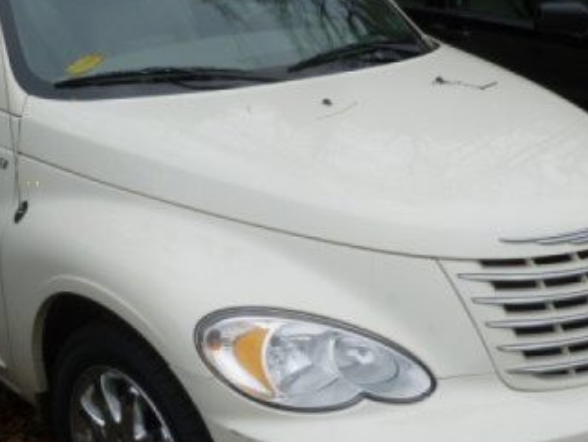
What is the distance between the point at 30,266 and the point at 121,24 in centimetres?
87

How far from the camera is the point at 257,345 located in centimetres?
247

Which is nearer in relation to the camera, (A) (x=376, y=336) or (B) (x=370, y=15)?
(A) (x=376, y=336)

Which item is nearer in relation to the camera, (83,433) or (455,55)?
(83,433)

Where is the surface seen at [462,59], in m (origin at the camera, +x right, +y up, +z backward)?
(0.60, 0.57, -3.90)

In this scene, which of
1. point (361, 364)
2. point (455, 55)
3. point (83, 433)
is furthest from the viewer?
point (455, 55)

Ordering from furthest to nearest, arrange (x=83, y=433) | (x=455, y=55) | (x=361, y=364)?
(x=455, y=55) → (x=83, y=433) → (x=361, y=364)

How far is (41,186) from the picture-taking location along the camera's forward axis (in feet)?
10.1

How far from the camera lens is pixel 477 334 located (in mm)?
2561

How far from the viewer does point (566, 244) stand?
8.84ft

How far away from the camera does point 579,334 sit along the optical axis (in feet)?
8.74

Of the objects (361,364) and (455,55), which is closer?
(361,364)

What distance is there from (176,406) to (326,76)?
1.33 m

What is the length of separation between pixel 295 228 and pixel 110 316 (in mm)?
540

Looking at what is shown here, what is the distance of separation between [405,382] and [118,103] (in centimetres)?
123

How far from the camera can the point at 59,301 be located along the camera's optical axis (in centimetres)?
295

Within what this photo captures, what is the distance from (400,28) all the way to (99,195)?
62.4 inches

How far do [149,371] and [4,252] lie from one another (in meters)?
0.74

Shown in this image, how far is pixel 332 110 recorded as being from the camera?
3.20 meters

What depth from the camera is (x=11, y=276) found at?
308cm

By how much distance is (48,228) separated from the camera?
9.68 ft

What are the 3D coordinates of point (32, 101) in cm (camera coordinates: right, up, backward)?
(-77, 35, -315)

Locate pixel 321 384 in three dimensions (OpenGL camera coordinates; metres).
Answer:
(0.06, -0.37, -2.46)
